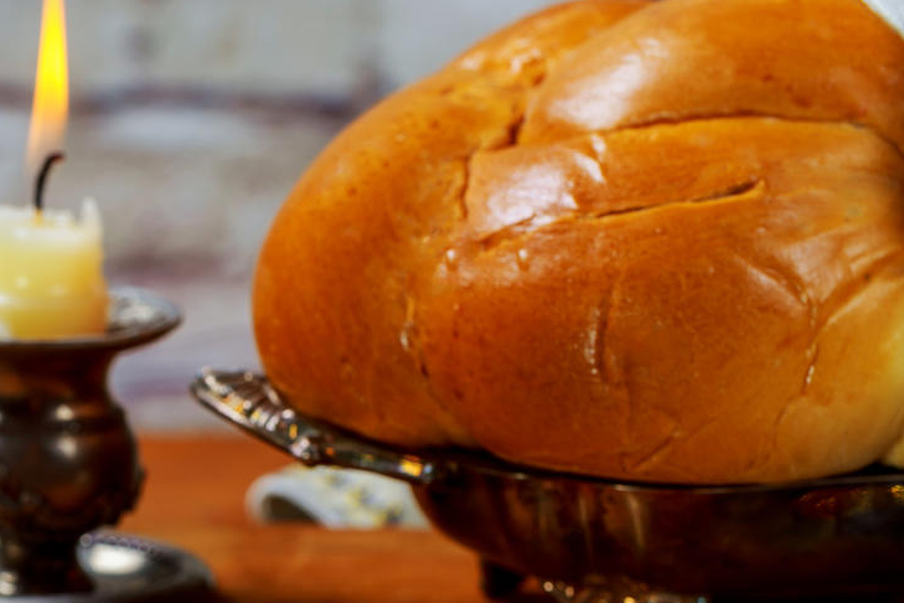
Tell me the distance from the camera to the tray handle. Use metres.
approx. 0.500 m
